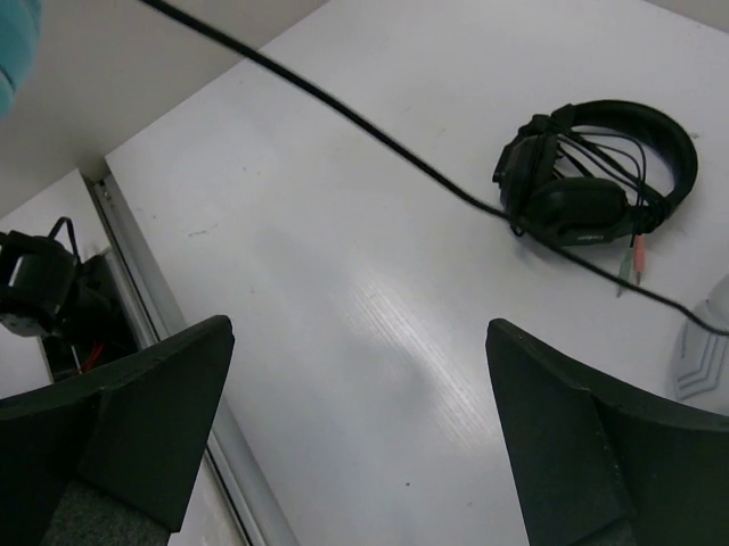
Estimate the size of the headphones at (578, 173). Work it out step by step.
Real span ~ 18.2 cm
Edges: (498, 185), (696, 158)
Apparent span = sqrt((696 - 498)**2 + (185 - 158)**2) = 200 px
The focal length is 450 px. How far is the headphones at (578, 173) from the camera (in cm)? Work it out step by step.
Distance = focal length * real span / apparent span = 450 * 18.2 / 200 = 41.0 cm
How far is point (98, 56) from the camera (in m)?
0.607
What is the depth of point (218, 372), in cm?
13.7
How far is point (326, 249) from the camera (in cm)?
50.9
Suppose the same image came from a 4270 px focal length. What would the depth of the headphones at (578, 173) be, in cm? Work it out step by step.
Distance = focal length * real span / apparent span = 4270 * 18.2 / 200 = 388.6 cm
